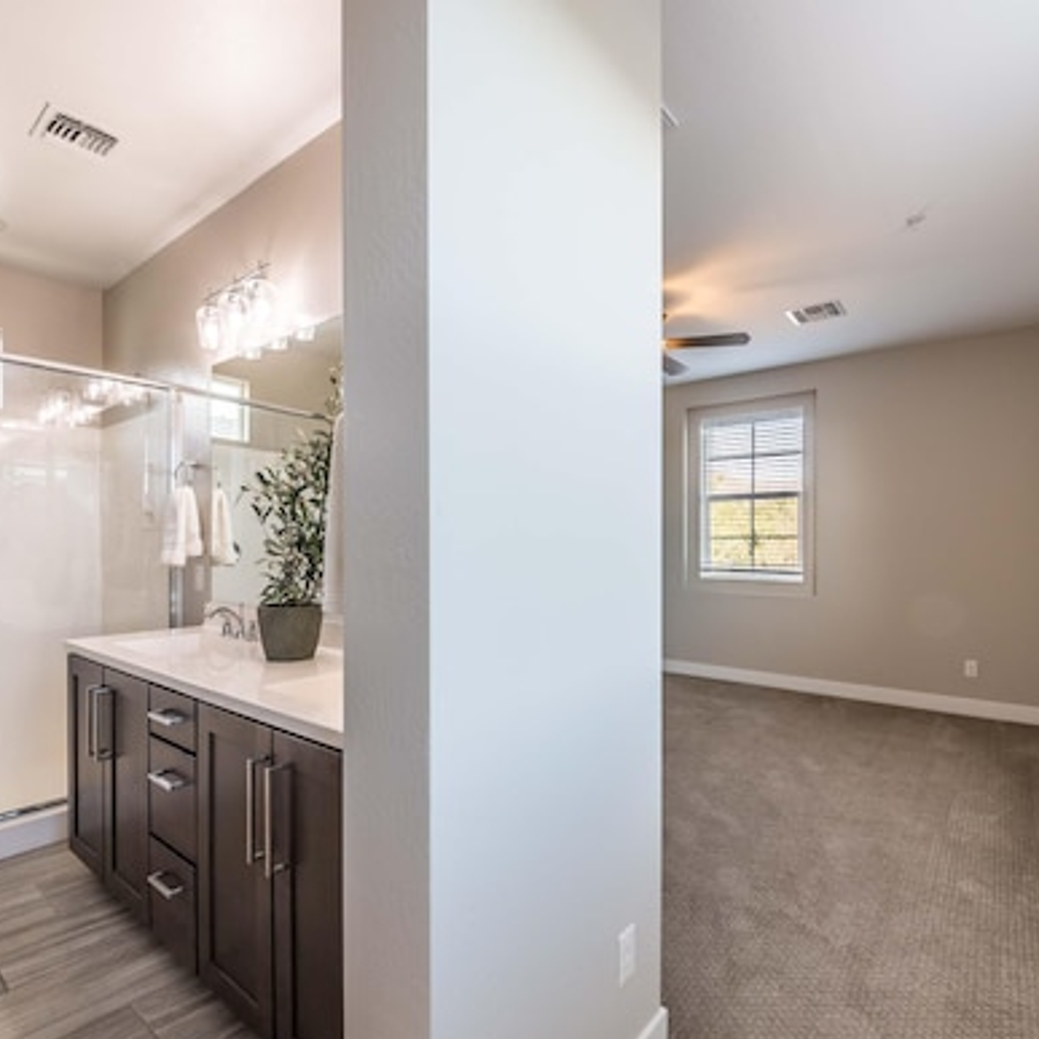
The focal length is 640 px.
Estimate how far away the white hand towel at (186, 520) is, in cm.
283.2
